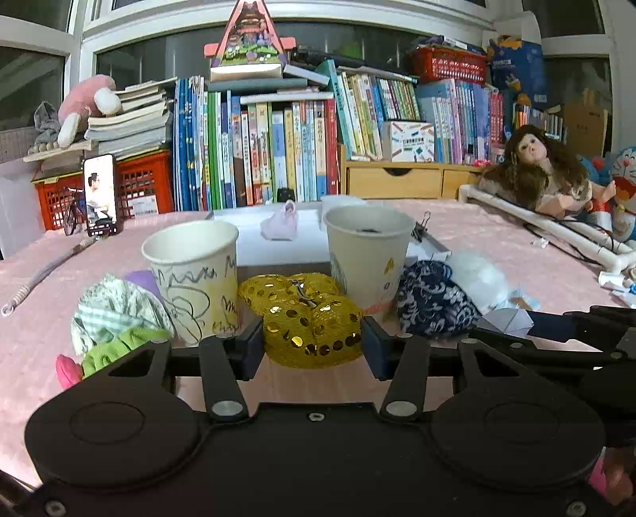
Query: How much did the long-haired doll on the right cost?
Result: The photo can't tell us what the doll cost.
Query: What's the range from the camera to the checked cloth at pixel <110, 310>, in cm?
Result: 17.2 cm.
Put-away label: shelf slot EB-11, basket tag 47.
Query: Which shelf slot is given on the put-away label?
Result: The label gives shelf slot EB-11.
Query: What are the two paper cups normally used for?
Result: Holding drinks
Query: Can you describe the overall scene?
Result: A table with a pink cover holds two paper cups, a shiny gold bow and several bits of fabric. Behind them are rows of books, red baskets and some toys by the windows. Black gripper parts fill the bottom of the view.
